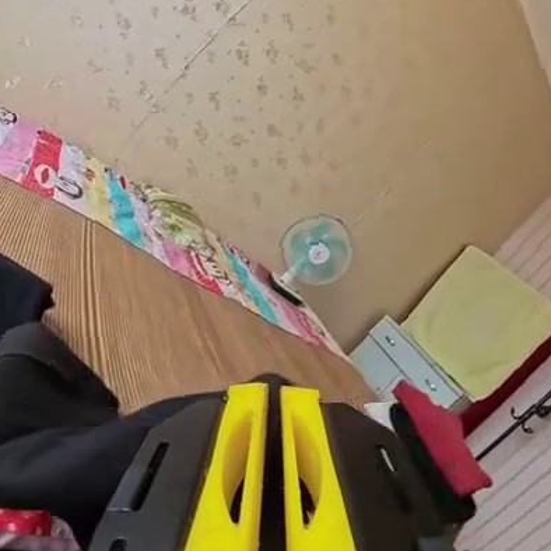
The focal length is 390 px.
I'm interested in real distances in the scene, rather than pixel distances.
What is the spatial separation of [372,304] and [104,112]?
6.769 ft

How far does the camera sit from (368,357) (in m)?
2.76

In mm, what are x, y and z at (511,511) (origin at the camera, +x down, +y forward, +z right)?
(1449, 2012, 1601)

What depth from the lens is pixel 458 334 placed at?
2564 millimetres

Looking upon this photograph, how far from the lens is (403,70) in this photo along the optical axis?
1996 mm

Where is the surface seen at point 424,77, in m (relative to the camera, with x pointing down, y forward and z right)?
(-1.148, 2.061, 0.801)

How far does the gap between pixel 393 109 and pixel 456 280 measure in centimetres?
134.8

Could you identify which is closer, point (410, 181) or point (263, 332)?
point (263, 332)

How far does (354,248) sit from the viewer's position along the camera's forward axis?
246.8 cm

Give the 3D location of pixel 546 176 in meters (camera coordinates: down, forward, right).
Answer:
(-0.961, 2.892, 2.203)

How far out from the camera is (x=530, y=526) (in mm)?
1880

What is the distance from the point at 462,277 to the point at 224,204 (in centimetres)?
181.7

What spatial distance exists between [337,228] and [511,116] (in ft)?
5.46

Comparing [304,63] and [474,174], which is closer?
[304,63]

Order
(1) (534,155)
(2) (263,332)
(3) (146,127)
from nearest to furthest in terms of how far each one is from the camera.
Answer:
(2) (263,332), (3) (146,127), (1) (534,155)

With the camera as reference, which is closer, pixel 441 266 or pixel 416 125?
pixel 416 125

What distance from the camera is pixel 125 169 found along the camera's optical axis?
5.588ft

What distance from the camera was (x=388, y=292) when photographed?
2790mm

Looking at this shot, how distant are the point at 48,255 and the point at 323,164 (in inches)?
64.79

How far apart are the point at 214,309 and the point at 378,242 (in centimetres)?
164.0

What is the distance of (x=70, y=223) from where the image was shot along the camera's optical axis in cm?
91.7

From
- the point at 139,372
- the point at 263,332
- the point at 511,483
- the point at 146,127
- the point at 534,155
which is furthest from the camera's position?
the point at 534,155

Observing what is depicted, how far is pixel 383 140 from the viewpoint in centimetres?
217.2
